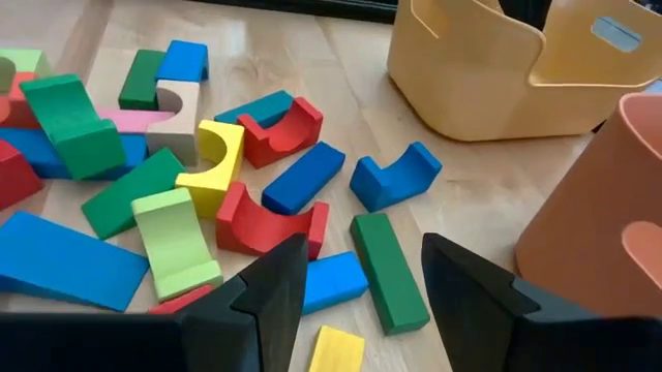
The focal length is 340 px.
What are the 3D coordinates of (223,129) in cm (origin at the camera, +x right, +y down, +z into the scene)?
(-7.4, -3.8, 22.6)

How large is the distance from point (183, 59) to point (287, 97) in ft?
0.289

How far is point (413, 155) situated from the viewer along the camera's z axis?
0.852 feet

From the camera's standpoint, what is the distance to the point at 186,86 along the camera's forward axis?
249mm

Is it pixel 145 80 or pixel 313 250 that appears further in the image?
pixel 145 80

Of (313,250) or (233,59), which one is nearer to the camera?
(313,250)

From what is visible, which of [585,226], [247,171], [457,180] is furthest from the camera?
[457,180]

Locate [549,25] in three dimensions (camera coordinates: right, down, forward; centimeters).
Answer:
(28.0, -20.8, 43.1)

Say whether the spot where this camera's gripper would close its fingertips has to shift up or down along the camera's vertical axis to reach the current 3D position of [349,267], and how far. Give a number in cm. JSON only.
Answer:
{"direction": "down", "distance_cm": 2.9}

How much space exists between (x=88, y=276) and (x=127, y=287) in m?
0.018

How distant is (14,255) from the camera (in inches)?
5.98

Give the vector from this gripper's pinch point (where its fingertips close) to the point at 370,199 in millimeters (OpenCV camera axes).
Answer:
(16, -9, 130)

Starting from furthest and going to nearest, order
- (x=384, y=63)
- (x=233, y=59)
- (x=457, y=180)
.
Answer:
(x=384, y=63) > (x=233, y=59) > (x=457, y=180)

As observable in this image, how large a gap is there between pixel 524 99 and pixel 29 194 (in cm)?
36.0

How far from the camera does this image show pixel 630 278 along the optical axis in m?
0.157

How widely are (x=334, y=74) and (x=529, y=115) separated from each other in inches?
7.67

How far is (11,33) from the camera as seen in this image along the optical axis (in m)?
0.293

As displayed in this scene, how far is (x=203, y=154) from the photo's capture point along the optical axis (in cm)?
24.0

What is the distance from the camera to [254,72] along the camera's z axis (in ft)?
1.091

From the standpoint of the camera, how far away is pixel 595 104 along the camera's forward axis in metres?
0.322

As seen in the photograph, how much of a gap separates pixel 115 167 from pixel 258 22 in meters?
0.279

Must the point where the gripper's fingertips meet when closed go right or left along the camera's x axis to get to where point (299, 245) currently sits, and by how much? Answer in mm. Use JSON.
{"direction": "left", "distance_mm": 20}

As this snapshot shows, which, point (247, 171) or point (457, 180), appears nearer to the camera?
point (247, 171)

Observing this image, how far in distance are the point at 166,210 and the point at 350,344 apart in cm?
11.9

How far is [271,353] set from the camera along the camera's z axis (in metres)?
0.069

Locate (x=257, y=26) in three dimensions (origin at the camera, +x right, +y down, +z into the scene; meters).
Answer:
(-0.092, -0.192, 0.401)

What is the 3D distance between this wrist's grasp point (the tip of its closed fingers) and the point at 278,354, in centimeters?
4.6
